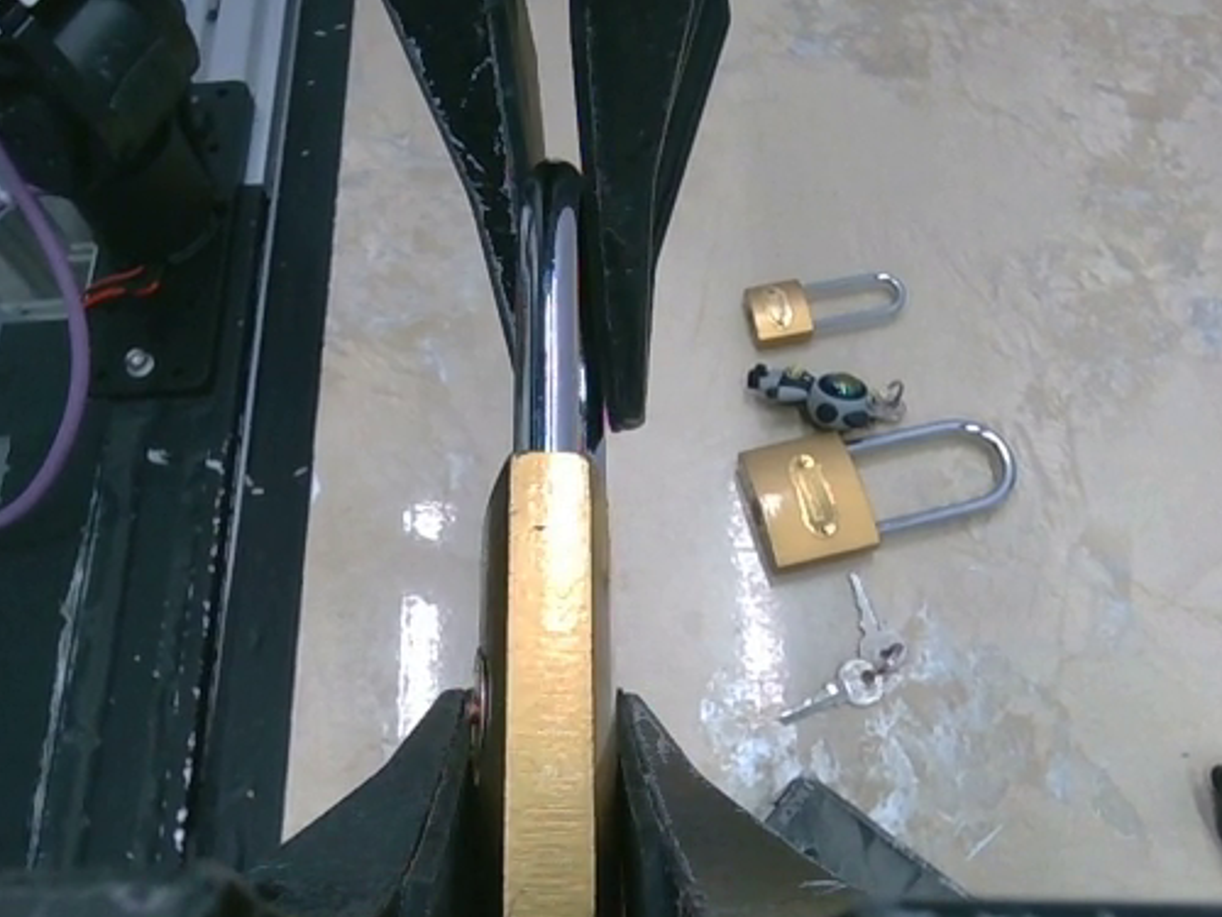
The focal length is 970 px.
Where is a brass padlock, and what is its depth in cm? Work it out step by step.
Pixel: (812, 514)
Edge pixels: (750, 514), (1008, 450)
Span in the image = √((1008 − 750)² + (514 − 450)²) = 266 px
True span ≈ 11.9 cm
Distance = focal length × true span / span in the image = 970 × 11.9 / 266 = 43.4 cm
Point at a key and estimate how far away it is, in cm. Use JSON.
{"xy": [883, 644], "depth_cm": 39.7}
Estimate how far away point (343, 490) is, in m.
0.445
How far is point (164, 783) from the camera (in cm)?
40.0
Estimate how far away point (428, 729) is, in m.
0.125
